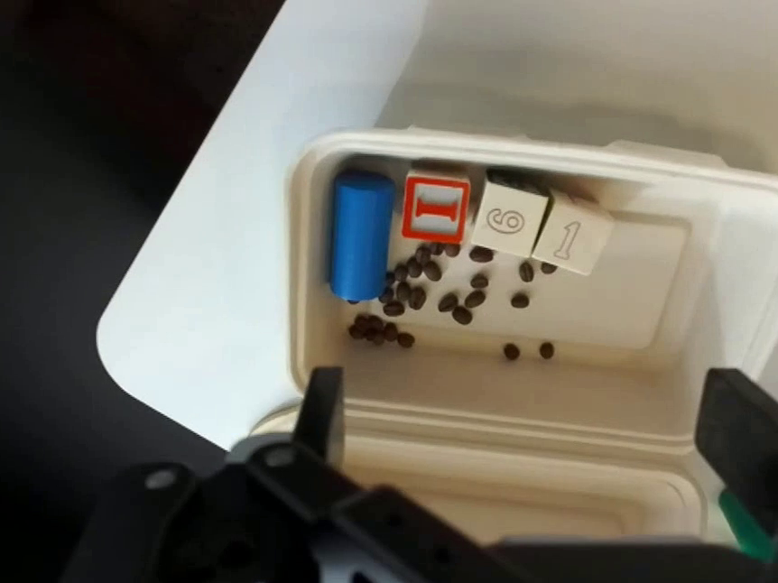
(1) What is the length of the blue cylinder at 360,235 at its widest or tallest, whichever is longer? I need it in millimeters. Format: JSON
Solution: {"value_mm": 66}
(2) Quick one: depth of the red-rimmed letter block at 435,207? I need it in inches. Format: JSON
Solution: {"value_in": 12.2}
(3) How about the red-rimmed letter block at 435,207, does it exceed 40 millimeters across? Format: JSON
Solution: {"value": false}
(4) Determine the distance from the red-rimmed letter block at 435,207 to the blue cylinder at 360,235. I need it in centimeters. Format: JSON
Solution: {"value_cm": 4.0}
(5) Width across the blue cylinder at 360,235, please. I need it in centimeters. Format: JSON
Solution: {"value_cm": 2.9}
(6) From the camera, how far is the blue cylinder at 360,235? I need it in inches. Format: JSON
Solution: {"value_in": 12.7}
